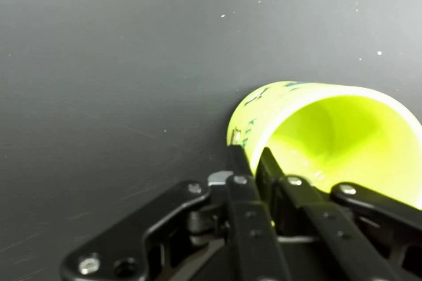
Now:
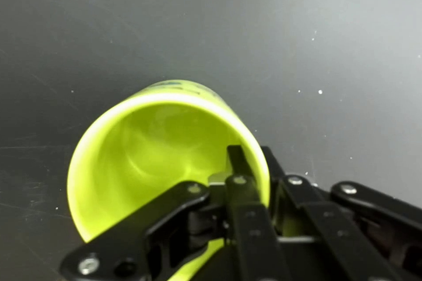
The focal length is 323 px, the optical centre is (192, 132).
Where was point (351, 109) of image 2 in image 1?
[417, 59]
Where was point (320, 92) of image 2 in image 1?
[383, 53]
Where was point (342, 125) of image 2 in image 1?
[413, 76]
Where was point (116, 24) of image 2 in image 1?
[185, 60]
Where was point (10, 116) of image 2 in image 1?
[120, 170]
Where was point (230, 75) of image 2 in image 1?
[297, 68]
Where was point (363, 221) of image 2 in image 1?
on the gripper
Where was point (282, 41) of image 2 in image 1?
[333, 21]
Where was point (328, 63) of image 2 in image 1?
[382, 25]
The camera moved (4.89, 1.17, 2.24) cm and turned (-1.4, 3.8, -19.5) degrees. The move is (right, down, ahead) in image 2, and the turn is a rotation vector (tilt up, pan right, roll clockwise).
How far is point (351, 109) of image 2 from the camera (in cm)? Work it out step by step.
In image 1: (417, 59)
Lens distortion: small
Without the rotation = (417, 59) rotated by (1.4, -3.8, 19.5) degrees = (399, 127)
Parallax in x = 399 - 351 = 48 px
Pixels from centre = 399 - 192 = 207 px
Depth = (focal length · move right - pixels from centre · move ahead) / parallax = (323 · 4.89 - 207 · 2.24) / 48 = (1579.47 - 463.68) / 48 = 1115.79 / 48 = 23.2 cm
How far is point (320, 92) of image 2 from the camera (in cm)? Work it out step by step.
In image 1: (383, 53)
Lens distortion: small
Without the rotation = (383, 53) rotated by (1.4, -3.8, 19.5) degrees = (372, 111)
Parallax in x = 372 - 320 = 52 px
Pixels from centre = 372 - 192 = 180 px
Depth = (focal length · move right - pixels from centre · move ahead) / parallax = (323 · 4.89 - 180 · 2.24) / 52 = (1579.47 - 403.2) / 52 = 1176.27 / 52 = 22.6 cm
